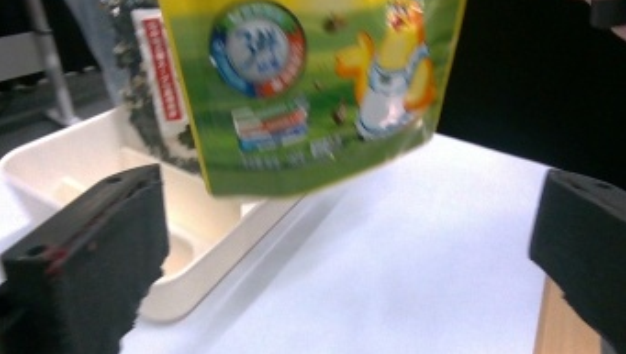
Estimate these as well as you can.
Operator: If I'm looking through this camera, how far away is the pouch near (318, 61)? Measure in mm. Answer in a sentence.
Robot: The pouch near (318, 61) is at a depth of 194 mm.
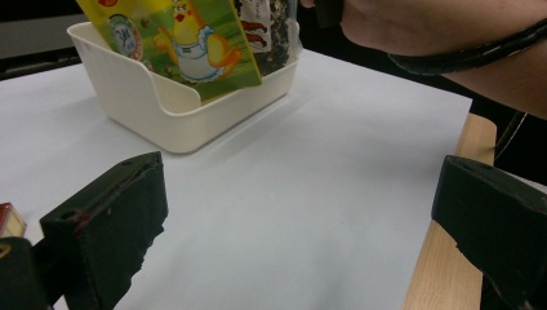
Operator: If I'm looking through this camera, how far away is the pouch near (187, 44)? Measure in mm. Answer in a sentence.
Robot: The pouch near (187, 44) is at a depth of 257 mm.
